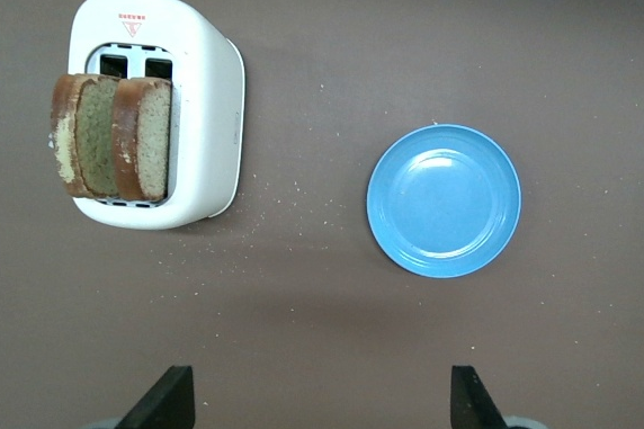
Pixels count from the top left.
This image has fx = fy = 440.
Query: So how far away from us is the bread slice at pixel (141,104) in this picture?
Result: 33.8 cm.
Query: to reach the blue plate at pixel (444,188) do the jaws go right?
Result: Yes.
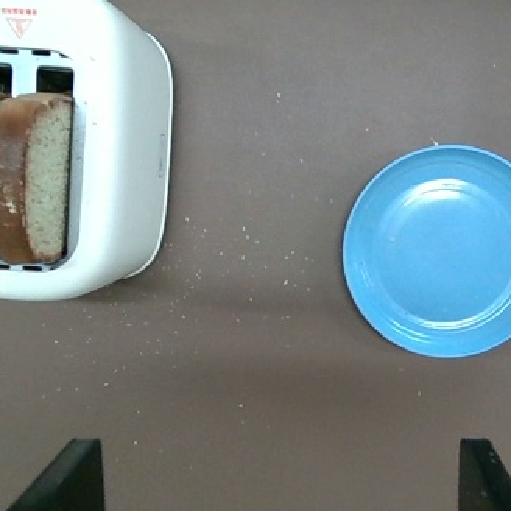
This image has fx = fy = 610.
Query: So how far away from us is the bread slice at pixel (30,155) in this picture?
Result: 34.1 cm.
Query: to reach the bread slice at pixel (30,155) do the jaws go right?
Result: No.
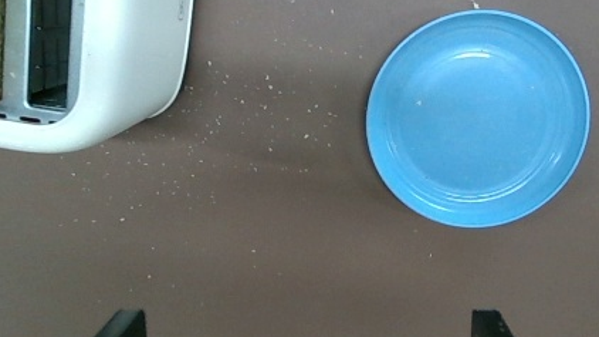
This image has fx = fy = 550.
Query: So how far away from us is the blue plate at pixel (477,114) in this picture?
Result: 50.6 cm.
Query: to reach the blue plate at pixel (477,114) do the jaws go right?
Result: Yes.
